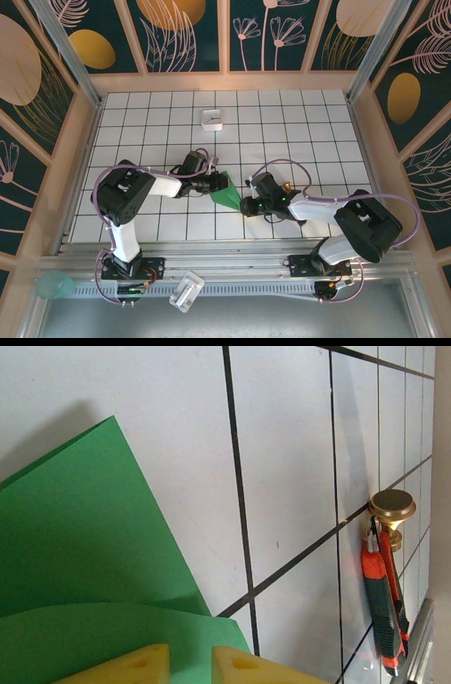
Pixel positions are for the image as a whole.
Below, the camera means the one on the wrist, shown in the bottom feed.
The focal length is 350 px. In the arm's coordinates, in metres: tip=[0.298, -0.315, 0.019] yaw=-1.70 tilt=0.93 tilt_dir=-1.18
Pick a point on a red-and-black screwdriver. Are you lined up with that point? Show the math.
Red-and-black screwdriver: at (385, 604)
Going straight down, the gripper lands at: (171, 656)
Error right in the image ≈ 0.225 m
Error up in the image ≈ -0.026 m (measured in the arm's xy plane; from this camera angle, the point appears above the landing spot)
Image right, in the arm's axes = (cos(yaw), sin(yaw)) = (cos(-1.70), sin(-1.70)) = (-0.129, -0.992)
Image up, in the arm's axes = (-sin(yaw), cos(yaw)) = (0.992, -0.129)
Move = error right × image right + error up × image up = 0.225 × (-0.129, -0.992) + (-0.026) × (0.992, -0.129) = (-0.055, -0.220) m
Target = tip + move = (0.298, -0.315) + (-0.055, -0.220) = (0.243, -0.535) m
Length of the move = √((-0.055)² + (-0.220)²) = 0.227 m
Lined up (within 0.02 m)? 0.227 ≥ 0.02, so no
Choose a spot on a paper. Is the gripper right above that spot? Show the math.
Paper: at (60, 550)
Going straight down, the gripper lands at: (171, 656)
Error right in the image ≈ -0.032 m
Error up in the image ≈ 0.032 m
Image right, in the arm's axes = (cos(yaw), sin(yaw)) = (cos(-1.70), sin(-1.70)) = (-0.129, -0.992)
Image up, in the arm's axes = (-sin(yaw), cos(yaw)) = (0.992, -0.129)
Move = error right × image right + error up × image up = -0.032 × (-0.129, -0.992) + 0.032 × (0.992, -0.129) = (0.036, 0.028) m
Target = tip + move = (0.298, -0.315) + (0.036, 0.028) = (0.334, -0.287) m
Length of the move = √(0.036² + 0.028²) = 0.046 m
Lined up (within 0.02 m)? 0.046 ≥ 0.02, so no
